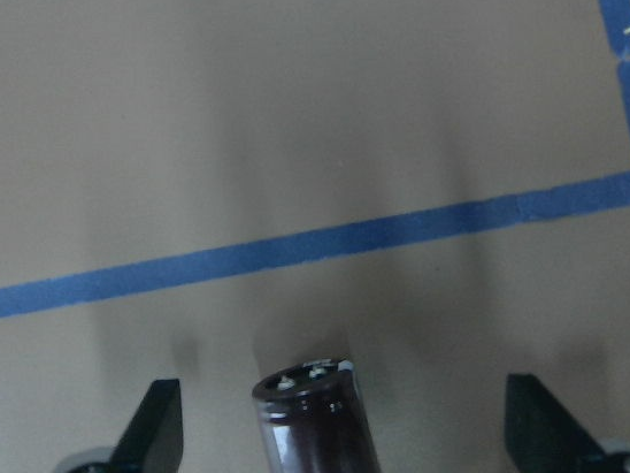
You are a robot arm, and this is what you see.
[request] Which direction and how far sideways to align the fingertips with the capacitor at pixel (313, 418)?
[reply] left: 0.8 centimetres
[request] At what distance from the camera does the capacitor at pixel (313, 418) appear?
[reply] approximately 14.0 centimetres
